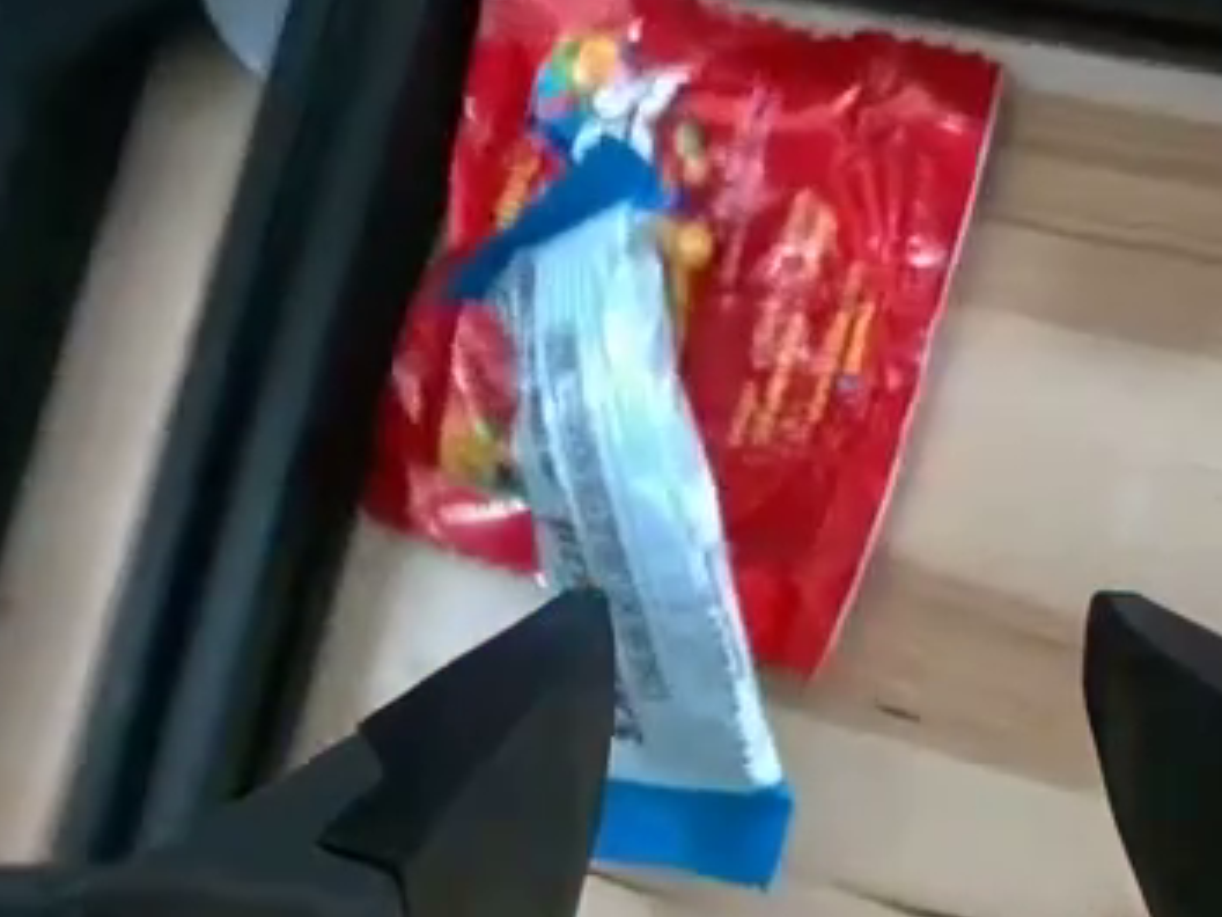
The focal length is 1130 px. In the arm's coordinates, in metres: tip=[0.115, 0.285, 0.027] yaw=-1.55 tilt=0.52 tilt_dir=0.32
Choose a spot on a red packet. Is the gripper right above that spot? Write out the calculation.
Red packet: at (824, 272)
Going straight down, the gripper lands at: (888, 644)
Error right in the image ~ -0.007 m
Error up in the image ~ 0.047 m
Image right, in the arm's axes = (cos(yaw), sin(yaw)) = (cos(-1.55), sin(-1.55)) = (0.021, -1.000)
Image up, in the arm's axes = (-sin(yaw), cos(yaw)) = (1.000, 0.021)
Move = error right * image right + error up * image up = -0.007 * (0.021, -1.000) + 0.047 * (1.000, 0.021) = (0.047, 0.008) m
New position = tip + move = (0.115, 0.285) + (0.047, 0.008) = (0.162, 0.293) m
Length of the move = sqrt(0.047**2 + 0.008**2) = 0.048 m
Lined up (within 0.02 m)? 0.048 >= 0.02, so no
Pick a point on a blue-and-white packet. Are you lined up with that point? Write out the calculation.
Blue-and-white packet: at (623, 529)
Going straight down, the gripper lands at: (888, 644)
Error right in the image ~ -0.030 m
Error up in the image ~ 0.014 m
Image right, in the arm's axes = (cos(yaw), sin(yaw)) = (cos(-1.55), sin(-1.55)) = (0.021, -1.000)
Image up, in the arm's axes = (-sin(yaw), cos(yaw)) = (1.000, 0.021)
Move = error right * image right + error up * image up = -0.030 * (0.021, -1.000) + 0.014 * (1.000, 0.021) = (0.013, 0.030) m
New position = tip + move = (0.115, 0.285) + (0.013, 0.030) = (0.128, 0.315) m
Length of the move = sqrt(0.013**2 + 0.030**2) = 0.033 m
Lined up (within 0.02 m)? 0.033 >= 0.02, so no
